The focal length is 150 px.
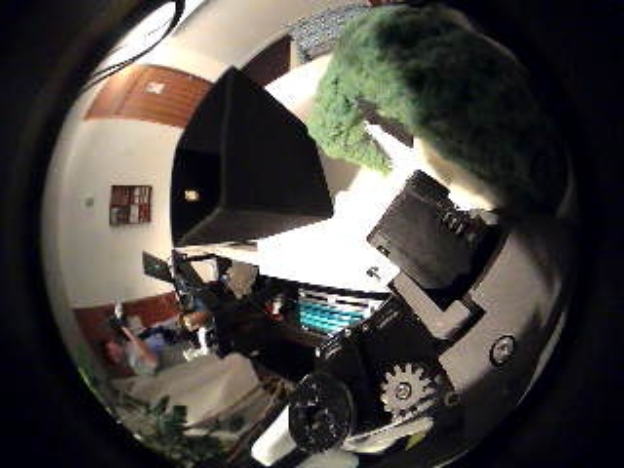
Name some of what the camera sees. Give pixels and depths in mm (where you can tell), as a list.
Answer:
- green plush toy [439, 88]
- black container [248, 166]: 146 mm

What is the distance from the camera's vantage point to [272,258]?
0.474 m

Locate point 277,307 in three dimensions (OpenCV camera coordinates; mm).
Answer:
(-249, 611, 1087)

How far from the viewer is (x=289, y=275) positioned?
44.0cm

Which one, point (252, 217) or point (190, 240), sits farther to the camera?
point (190, 240)

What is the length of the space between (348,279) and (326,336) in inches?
10.17

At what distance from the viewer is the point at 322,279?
1.263 feet

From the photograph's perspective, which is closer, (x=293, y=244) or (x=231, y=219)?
(x=231, y=219)

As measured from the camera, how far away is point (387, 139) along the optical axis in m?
0.282

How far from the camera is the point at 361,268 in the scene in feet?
1.085

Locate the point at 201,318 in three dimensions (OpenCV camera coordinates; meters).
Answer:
(-0.566, 0.465, 0.591)

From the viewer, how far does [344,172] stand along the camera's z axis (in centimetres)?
34.1

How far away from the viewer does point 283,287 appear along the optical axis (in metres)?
1.091

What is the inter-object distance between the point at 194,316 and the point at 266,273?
544mm

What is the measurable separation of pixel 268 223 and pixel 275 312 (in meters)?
1.096

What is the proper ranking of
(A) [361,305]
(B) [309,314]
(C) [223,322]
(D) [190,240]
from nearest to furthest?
(D) [190,240]
(A) [361,305]
(B) [309,314]
(C) [223,322]

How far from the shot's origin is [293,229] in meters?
0.409

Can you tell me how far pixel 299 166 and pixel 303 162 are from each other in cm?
2.7
